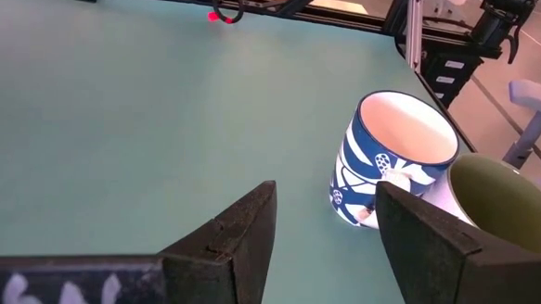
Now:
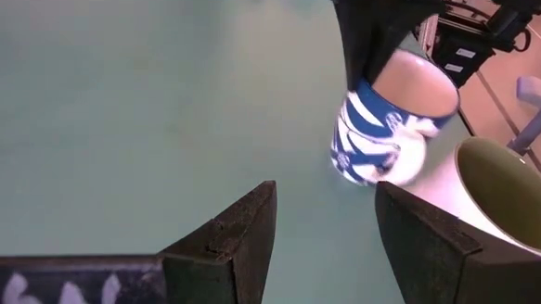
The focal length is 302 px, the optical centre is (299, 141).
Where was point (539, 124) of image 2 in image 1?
[538, 125]
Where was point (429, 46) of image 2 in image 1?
[416, 63]
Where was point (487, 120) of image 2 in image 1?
[488, 123]
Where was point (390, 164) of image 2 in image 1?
hidden
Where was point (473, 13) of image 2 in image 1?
[456, 26]
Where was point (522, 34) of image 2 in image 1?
[506, 40]
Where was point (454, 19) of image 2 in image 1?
[438, 34]
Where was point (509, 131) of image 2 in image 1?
[513, 131]
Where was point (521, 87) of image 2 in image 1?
[514, 91]
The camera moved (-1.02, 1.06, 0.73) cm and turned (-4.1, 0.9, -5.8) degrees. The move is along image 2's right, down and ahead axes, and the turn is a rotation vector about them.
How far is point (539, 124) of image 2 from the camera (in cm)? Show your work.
In image 1: (538, 125)
Lens distortion: small
Without the rotation = (538, 125) rotated by (4.1, -0.9, 5.8) degrees = (533, 127)
Disparity in x = 533 - 539 = -6 px, too small to triangulate
Depth ≈ 83.8 cm
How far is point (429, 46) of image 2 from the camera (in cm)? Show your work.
In image 1: (416, 63)
Lens distortion: small
Without the rotation = (416, 63) rotated by (4.1, -0.9, 5.8) degrees = (421, 52)
Disparity in x = 421 - 429 = -8 px, too small to triangulate
Depth ≈ 53.0 cm
